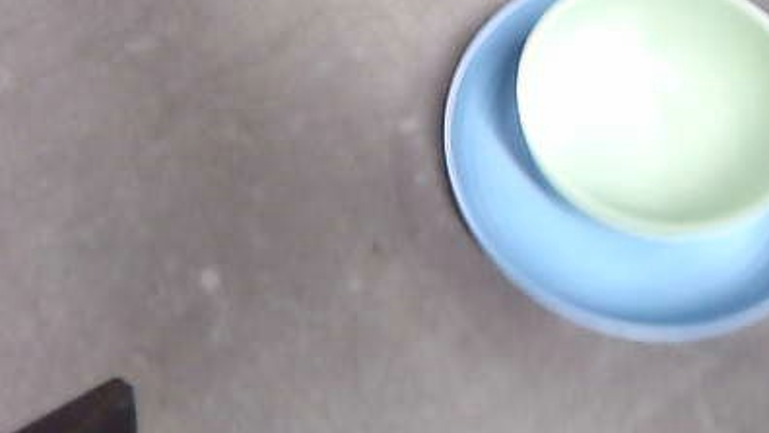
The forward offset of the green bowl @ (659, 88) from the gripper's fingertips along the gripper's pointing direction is 351 mm.
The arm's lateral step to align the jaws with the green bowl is 102 mm right.
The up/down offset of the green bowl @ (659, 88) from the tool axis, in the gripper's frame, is 43 mm down.
